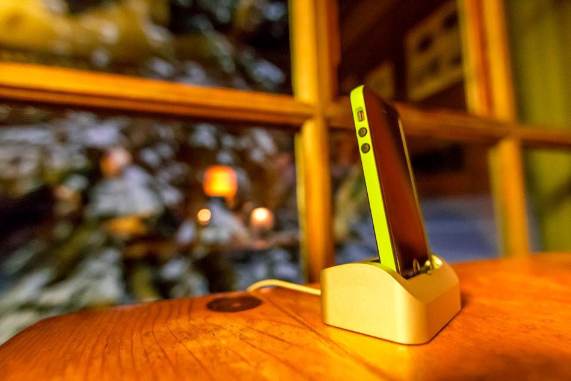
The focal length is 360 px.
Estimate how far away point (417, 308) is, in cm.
18.5
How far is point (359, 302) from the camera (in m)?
0.20
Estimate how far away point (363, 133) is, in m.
0.21
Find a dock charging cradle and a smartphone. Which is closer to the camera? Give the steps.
Dock charging cradle: pixel (389, 300), depth ≈ 18.7 cm
Smartphone: pixel (390, 185), depth ≈ 22.0 cm
Depths: 18.7 < 22.0
Closer to the camera: dock charging cradle
